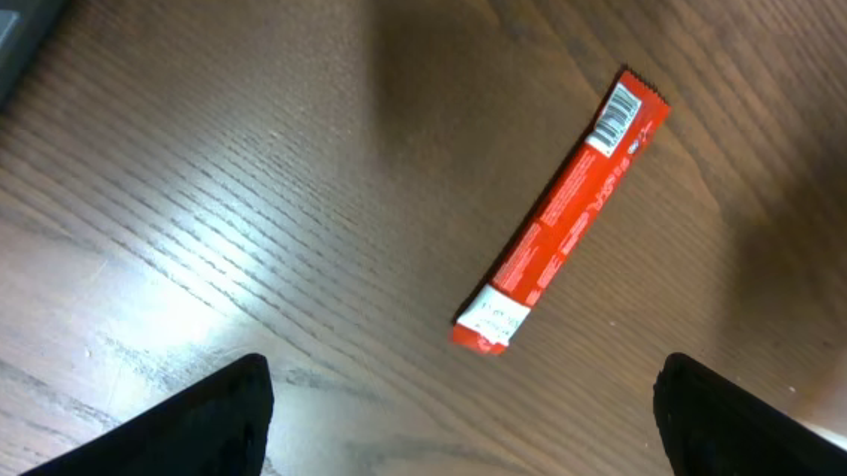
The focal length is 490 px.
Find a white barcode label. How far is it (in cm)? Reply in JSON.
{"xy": [621, 111], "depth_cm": 23.1}
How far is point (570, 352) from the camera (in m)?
0.267
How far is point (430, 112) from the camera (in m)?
0.222
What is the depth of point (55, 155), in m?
0.195
